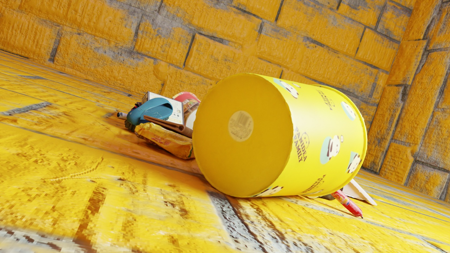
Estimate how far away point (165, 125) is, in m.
0.734
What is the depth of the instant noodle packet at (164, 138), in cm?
66.6
